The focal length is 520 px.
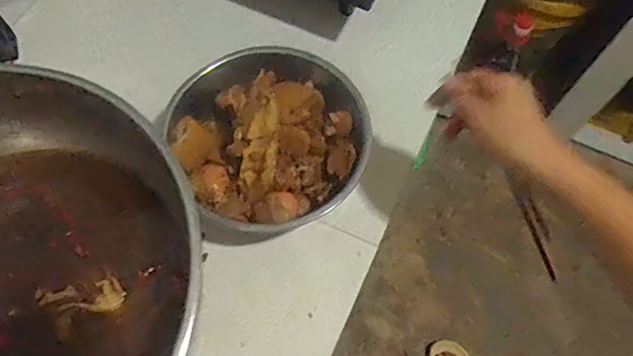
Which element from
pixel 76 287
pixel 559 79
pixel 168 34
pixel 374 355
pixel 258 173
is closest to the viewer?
pixel 76 287

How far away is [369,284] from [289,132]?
2.785 feet

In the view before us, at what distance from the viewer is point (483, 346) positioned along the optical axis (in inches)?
52.74

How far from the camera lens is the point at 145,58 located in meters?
0.655

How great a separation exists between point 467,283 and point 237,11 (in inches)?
38.71

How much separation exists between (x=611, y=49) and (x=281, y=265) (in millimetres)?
1235

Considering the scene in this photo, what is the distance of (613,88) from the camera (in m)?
1.488

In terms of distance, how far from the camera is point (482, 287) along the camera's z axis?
4.457 feet

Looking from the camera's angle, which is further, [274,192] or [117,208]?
[274,192]

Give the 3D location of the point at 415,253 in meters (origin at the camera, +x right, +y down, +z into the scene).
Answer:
(0.273, 0.208, 1.423)

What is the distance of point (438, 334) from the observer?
4.473 feet

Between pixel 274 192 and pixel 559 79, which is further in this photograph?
pixel 559 79

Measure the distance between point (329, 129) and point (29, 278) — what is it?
0.331 meters

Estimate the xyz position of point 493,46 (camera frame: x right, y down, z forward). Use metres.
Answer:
(0.491, -0.366, 1.432)

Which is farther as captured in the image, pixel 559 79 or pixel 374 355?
pixel 559 79

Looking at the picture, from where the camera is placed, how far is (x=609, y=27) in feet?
4.190

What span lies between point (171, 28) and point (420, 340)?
1.003 m

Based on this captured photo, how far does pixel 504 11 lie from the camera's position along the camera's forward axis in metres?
1.334

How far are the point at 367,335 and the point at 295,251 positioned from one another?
771mm

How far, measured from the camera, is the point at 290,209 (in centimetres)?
54.2

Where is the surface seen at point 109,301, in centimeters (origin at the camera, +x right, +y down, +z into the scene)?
(-17.2, 10.2, 42.9)

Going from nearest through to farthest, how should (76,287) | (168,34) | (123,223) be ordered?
(76,287), (123,223), (168,34)

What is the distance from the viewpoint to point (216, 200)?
0.534 meters
